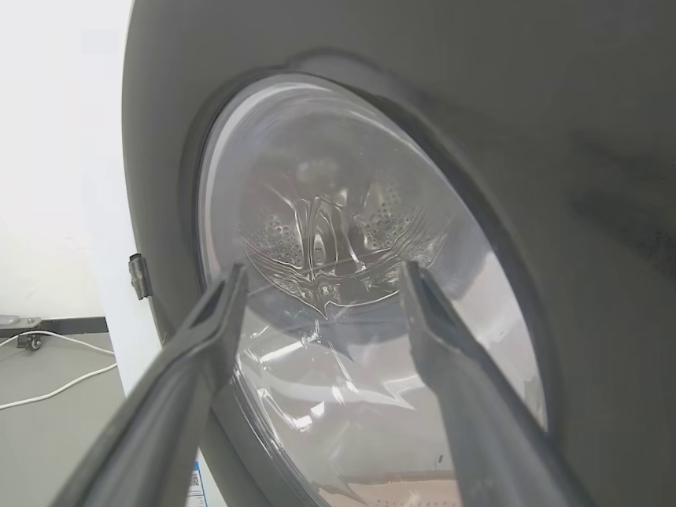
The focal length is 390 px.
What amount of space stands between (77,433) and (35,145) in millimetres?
657

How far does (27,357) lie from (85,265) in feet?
0.97

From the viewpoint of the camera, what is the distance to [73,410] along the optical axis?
0.83m

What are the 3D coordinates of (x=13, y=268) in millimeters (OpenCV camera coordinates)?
(-866, 41, 998)

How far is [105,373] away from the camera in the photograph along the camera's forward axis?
37.20 inches

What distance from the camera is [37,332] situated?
1049mm

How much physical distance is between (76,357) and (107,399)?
0.23 metres

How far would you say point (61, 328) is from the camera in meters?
1.08

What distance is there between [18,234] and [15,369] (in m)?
0.35

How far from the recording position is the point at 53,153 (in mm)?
889

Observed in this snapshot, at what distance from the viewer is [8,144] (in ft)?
2.85

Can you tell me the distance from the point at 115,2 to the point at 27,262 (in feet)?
3.11

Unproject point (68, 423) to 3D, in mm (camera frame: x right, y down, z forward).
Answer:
(-571, 362, 800)

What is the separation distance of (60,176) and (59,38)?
719 mm

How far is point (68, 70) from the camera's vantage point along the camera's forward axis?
34.4 centimetres

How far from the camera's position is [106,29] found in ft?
1.10

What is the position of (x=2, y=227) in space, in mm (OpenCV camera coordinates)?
(-855, -67, 949)

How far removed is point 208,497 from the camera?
581 mm
